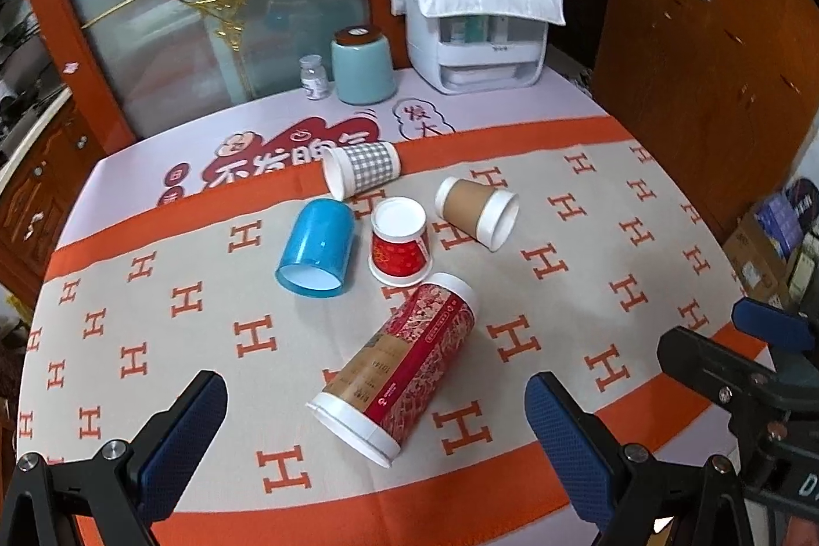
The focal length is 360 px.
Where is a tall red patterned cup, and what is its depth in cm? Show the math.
Position in the image: (403, 363)
Endpoints: (373, 335), (436, 390)
Size in pixels = √((436 − 373)² + (390 − 335)²) = 84 px
Real size ≈ 7.0 cm
Distance = focal length × real size / size in pixels = 360 × 7.0 / 84 = 30.0 cm
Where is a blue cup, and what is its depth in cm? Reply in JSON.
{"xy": [319, 250], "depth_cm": 37.0}
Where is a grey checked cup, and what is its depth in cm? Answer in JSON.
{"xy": [365, 166], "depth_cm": 44.6}
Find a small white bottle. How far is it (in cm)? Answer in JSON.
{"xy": [314, 78], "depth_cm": 62.6}
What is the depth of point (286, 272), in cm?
37.3
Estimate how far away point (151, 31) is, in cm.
52.3
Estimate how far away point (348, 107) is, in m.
0.636
